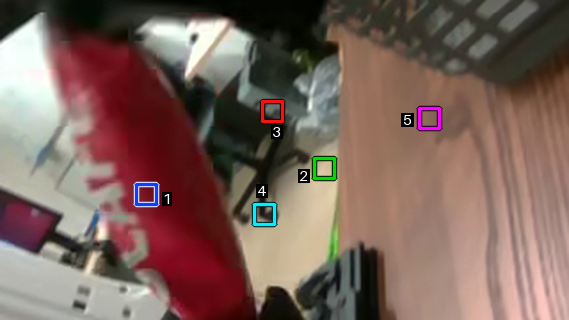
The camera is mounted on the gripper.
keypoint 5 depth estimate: 0.5 m.
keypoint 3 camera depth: 2.5 m.
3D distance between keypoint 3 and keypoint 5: 2.0 m.
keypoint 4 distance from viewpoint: 2.8 m.
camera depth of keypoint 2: 2.5 m.
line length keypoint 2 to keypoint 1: 2.4 m.
